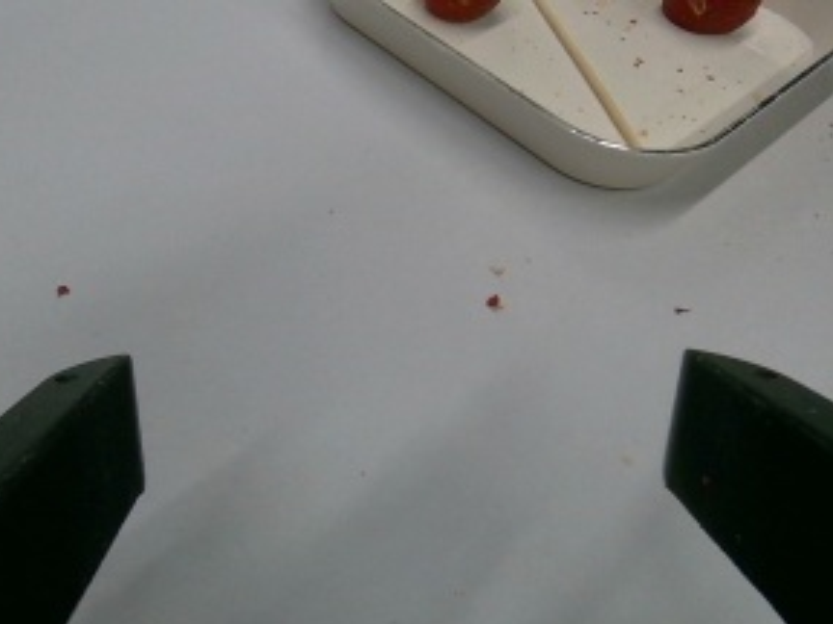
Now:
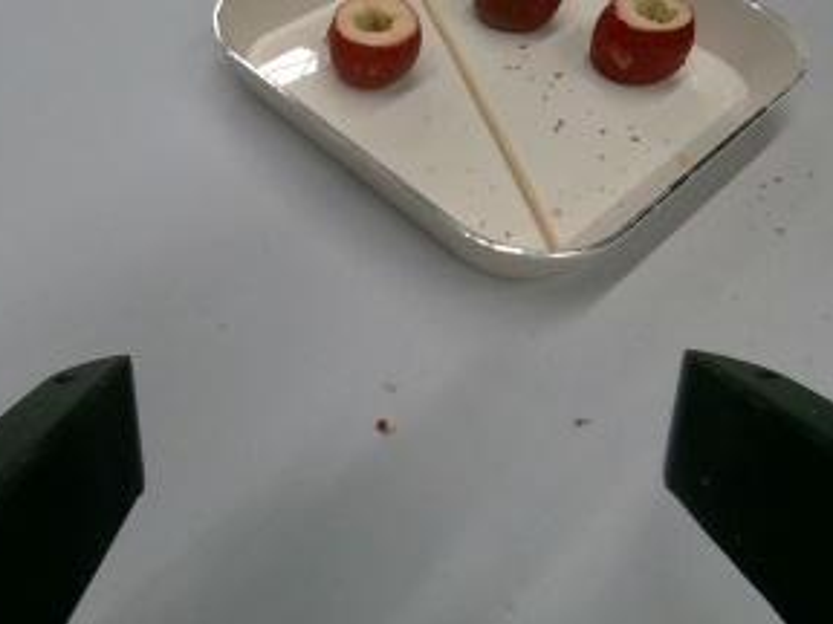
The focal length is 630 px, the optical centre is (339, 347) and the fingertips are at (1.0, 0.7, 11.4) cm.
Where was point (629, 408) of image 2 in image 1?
[723, 302]
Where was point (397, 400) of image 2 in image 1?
[504, 282]
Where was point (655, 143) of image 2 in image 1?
[729, 82]
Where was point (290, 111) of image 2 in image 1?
[387, 27]
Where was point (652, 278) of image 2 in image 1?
[735, 195]
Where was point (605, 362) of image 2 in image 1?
[697, 262]
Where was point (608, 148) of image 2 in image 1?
[686, 84]
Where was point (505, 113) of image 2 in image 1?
[588, 50]
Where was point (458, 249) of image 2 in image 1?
[550, 154]
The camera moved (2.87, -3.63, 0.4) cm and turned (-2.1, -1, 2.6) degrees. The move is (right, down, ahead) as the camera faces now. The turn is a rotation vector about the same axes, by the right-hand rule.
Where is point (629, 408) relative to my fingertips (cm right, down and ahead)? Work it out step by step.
In image 1: (723, 302)
Lens distortion: small
Without the rotation = (723, 302) rotated by (2.1, 1, -2.6) degrees = (737, 260)
Disparity in y = 260 - 408 = -148 px
Pixels from centre = 260 - 347 = -87 px
Depth = (focal length * move down - pixels from centre * move ahead) / disparity = (630 * (-3.63) - (-87) * 0.4) / (-148) = (-2286.9 - (-34.8)) / (-148) = -2252.1 / (-148) = 15.2 cm
Right of the camera = (x - centre x) * depth / focal length = (629 - 339) * 15.2 / 630 = 7.0 cm
Down from the camera = (y - centre y) * depth / focal length = (408 - 347) * 15.2 / 630 = 1.5 cm
Offset = (right, down, depth) - fingertips = (7.0, 1.5, 15.2) - (1.0, 0.7, 11.4) = (6.0, 0.8, 3.8) cm
Between the fingers? no
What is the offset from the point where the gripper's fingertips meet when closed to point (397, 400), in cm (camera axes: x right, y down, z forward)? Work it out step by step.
In image 1: (504, 282)
Lens distortion: small
Without the rotation = (504, 282) rotated by (2.1, 1, -2.6) degrees = (513, 250)
Disparity in y = 250 - 400 = -150 px
Pixels from centre = 250 - 347 = -97 px
Depth = (focal length * move down - pixels from centre * move ahead) / disparity = (630 * (-3.63) - (-97) * 0.4) / (-150) = (-2286.9 - (-38.8)) / (-150) = -2248.1 / (-150) = 15.0 cm
Right of the camera = (x - centre x) * depth / focal length = (397 - 339) * 15.0 / 630 = 1.4 cm
Down from the camera = (y - centre y) * depth / focal length = (400 - 347) * 15.0 / 630 = 1.3 cm
Offset = (right, down, depth) - fingertips = (1.4, 1.3, 15.0) - (1.0, 0.7, 11.4) = (0.4, 0.6, 3.6) cm
Between the fingers? no
